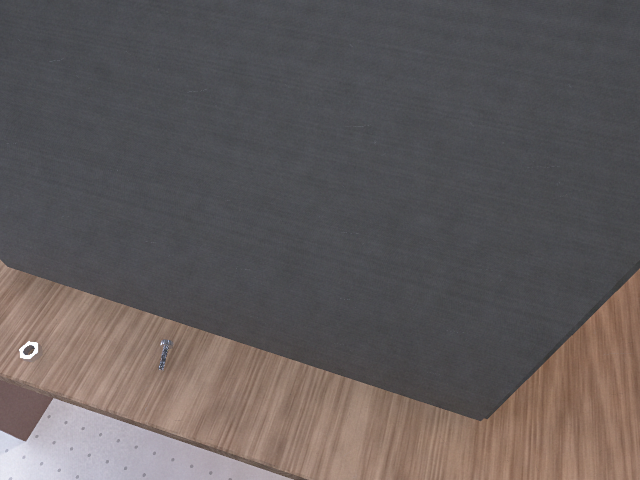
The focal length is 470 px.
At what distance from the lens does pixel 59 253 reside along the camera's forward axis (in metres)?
0.423

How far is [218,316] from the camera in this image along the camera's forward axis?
1.367ft

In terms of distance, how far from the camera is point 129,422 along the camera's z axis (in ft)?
1.405

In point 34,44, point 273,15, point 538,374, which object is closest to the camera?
point 273,15

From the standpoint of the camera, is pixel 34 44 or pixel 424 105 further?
pixel 34 44

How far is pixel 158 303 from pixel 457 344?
0.273 m

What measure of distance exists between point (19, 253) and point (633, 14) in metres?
0.505

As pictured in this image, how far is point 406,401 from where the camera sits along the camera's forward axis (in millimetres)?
418

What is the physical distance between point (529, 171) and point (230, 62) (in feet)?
0.417

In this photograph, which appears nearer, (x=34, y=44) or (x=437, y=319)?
(x=34, y=44)

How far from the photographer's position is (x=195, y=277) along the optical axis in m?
0.368

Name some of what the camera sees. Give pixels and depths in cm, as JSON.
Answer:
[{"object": "nut", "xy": [28, 348], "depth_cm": 44.5}]

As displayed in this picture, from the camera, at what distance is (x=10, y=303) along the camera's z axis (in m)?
0.478

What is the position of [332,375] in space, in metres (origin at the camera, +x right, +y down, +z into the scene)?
(0.011, 0.124, 0.433)

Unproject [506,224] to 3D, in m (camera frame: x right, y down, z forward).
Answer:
(0.084, -0.007, 0.213)

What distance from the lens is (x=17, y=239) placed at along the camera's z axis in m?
0.430

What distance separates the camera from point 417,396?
0.411m

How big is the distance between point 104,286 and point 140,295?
42 millimetres
